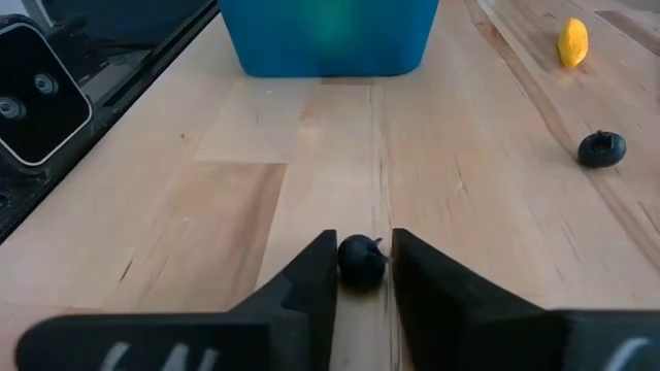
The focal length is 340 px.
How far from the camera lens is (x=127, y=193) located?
0.136 m

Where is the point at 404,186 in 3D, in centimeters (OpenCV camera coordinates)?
(2.8, 0.0, 13.5)

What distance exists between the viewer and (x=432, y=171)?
14.1 centimetres

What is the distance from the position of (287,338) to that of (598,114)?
0.198m

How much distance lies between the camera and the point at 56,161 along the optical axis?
0.442 feet

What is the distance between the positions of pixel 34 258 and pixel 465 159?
16.9 centimetres

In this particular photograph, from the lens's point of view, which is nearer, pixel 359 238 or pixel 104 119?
pixel 359 238

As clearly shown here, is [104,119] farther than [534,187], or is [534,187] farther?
[104,119]

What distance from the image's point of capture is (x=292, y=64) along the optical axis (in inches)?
7.67

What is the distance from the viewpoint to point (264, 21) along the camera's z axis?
17.4 cm

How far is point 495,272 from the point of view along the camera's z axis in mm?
107

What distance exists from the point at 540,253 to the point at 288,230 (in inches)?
3.42

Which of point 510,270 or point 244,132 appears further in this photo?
point 244,132

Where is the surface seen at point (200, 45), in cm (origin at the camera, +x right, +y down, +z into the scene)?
(-9.9, -10.2, 24.2)

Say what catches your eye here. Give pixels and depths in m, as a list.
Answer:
- tupperware wall (330, 36): 0.180 m

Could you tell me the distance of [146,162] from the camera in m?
0.149

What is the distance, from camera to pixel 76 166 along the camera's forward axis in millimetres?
148

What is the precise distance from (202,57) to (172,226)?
152 millimetres
